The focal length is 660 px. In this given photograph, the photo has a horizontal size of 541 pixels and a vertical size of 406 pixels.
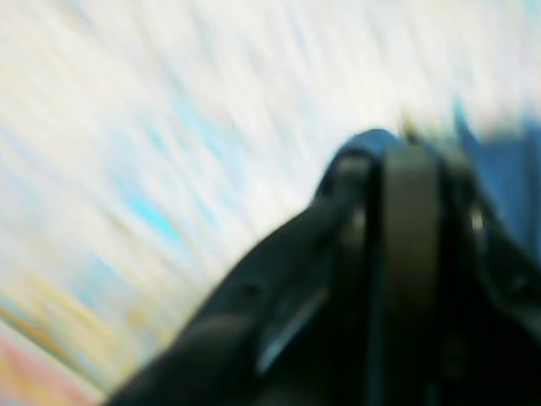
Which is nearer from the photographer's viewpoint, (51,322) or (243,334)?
(243,334)

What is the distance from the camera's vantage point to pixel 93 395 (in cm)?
34.8

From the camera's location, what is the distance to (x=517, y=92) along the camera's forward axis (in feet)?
2.088

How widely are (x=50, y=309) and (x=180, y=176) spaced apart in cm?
11.8

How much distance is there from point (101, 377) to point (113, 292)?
0.160ft

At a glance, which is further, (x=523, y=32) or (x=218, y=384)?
(x=523, y=32)

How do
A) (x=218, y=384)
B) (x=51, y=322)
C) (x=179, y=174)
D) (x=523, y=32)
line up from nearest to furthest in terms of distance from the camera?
(x=218, y=384), (x=51, y=322), (x=179, y=174), (x=523, y=32)

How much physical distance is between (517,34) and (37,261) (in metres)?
0.548

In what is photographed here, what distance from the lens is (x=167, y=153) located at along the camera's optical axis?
0.450 m

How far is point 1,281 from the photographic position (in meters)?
0.369

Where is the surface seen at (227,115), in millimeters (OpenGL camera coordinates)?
(-27, 61, -487)

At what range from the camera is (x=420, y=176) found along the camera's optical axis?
0.348 ft

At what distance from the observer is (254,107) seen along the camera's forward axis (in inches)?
19.64

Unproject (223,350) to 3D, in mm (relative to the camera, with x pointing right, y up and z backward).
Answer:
(-5, -16, -76)

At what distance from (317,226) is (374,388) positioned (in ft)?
0.085

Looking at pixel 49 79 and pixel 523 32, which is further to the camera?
pixel 523 32

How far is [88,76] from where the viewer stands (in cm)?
46.5

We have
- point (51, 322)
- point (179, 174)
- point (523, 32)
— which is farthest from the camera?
point (523, 32)

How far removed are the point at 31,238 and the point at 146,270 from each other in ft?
0.200

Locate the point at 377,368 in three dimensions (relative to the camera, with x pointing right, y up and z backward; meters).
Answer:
(0.016, -0.025, -0.098)

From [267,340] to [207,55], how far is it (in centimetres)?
45.6

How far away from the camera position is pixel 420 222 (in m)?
0.101

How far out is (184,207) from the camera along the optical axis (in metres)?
0.431
